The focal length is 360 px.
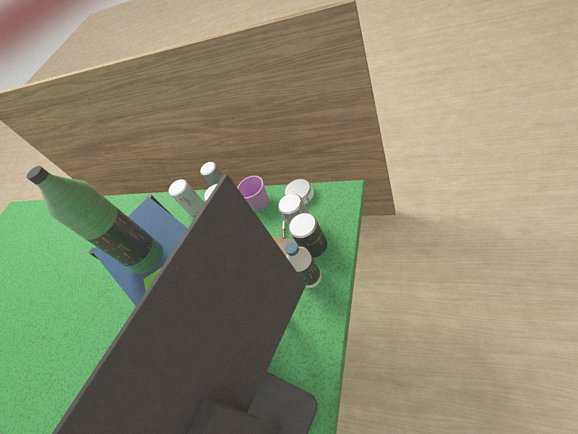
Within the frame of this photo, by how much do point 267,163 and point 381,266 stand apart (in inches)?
26.02

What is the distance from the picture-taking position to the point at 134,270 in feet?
2.683

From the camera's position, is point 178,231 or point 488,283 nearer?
point 178,231

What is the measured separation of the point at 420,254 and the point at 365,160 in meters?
0.469

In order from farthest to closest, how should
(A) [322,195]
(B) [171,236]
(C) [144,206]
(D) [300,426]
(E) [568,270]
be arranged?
(E) [568,270] → (A) [322,195] → (C) [144,206] → (B) [171,236] → (D) [300,426]

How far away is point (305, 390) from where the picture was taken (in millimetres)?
770

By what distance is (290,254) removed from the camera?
80.1 cm

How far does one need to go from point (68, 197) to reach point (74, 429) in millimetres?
416

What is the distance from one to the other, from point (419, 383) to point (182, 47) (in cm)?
138.1

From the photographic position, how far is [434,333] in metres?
1.323

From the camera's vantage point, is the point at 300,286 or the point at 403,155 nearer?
the point at 300,286

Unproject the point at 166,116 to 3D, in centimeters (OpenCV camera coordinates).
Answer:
(-49.0, -40.3, 143.0)

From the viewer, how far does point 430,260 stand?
148.6cm

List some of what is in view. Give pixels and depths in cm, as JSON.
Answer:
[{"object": "bottle", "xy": [97, 220], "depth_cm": 69.2}, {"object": "can", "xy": [300, 189], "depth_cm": 106.2}]

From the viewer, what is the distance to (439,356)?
1273 mm

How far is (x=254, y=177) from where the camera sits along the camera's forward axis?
109.8 centimetres

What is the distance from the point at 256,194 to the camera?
3.443ft

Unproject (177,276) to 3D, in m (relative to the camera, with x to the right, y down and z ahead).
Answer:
(-0.141, 0.075, 0.452)
